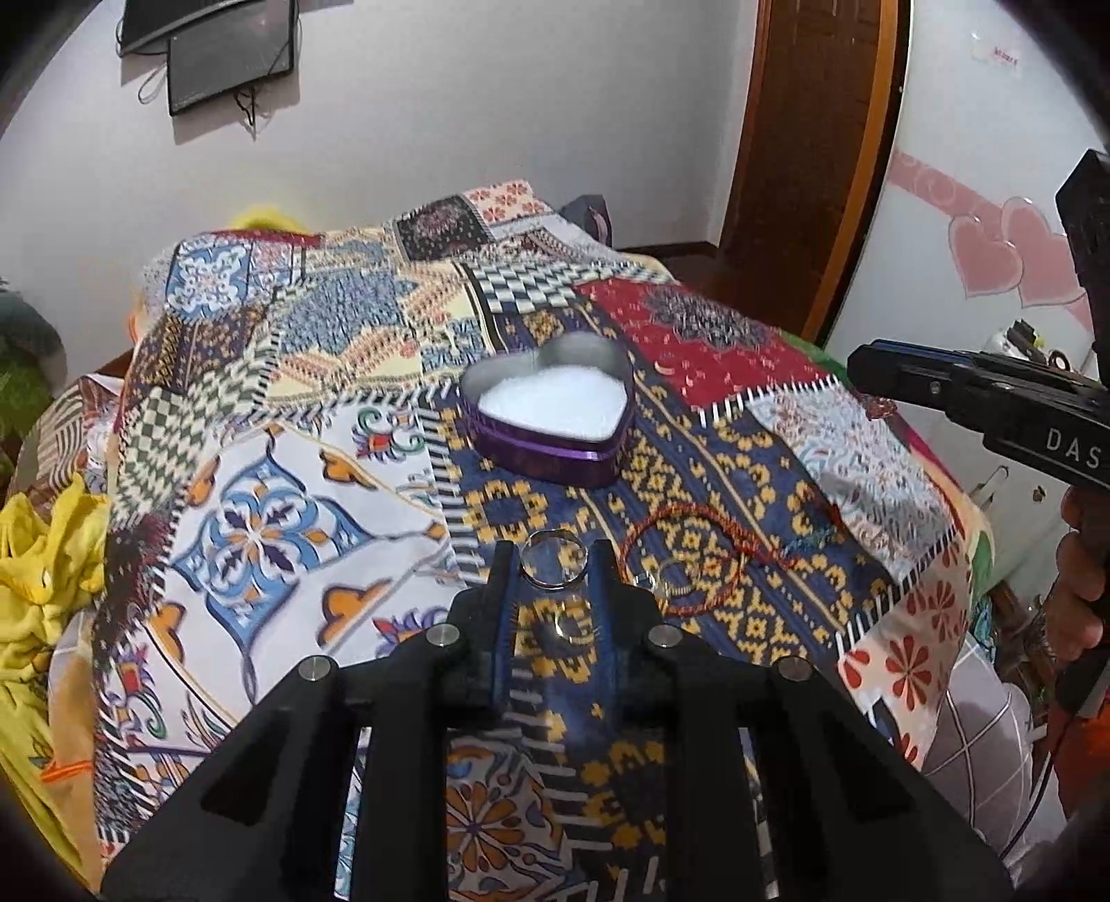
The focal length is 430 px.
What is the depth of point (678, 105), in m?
1.349
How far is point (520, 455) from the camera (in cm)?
21.5
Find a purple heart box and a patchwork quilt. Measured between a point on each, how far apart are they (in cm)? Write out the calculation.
Purple heart box: pixel (541, 455), depth ~ 20.9 cm
Patchwork quilt: pixel (306, 499), depth ~ 18.1 cm
Difference across the image ~ 11.6 cm
Depth difference = 20.9 - 18.1 = 2.8 cm
Distance = sqrt(difference across the image**2 + depth difference**2) = sqrt(11.6**2 + 2.8**2) = 11.9 cm
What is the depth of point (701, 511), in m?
0.200
